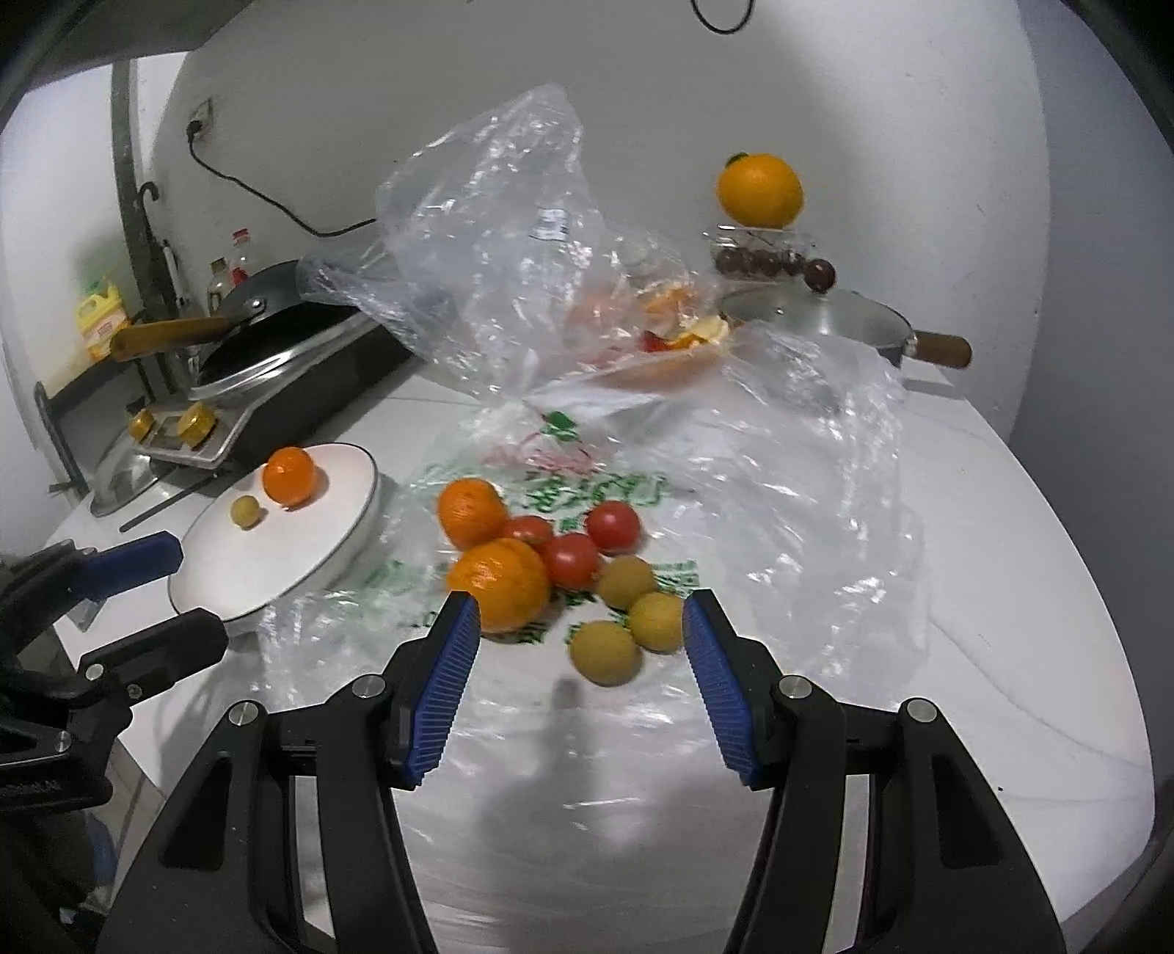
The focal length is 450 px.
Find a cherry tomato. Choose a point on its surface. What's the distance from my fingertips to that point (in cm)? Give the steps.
Where the fingertips would meet: pixel (584, 604), depth ≈ 12.9 cm
Cherry tomato: pixel (572, 558), depth ≈ 20.4 cm
Ahead = object depth − fingertip depth = 20.4 − 12.9 = 7.5 cm
Right of the fingertips ≈ -0.5 cm
Down from the fingertips ≈ -0.1 cm
Straight-line distance = √(ahead² + right² + down²) = √(7.5² + (-0.5)² + (-0.1)²) = 7.5 cm
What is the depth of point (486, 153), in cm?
29.1
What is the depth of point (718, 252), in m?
0.456
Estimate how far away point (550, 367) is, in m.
0.262
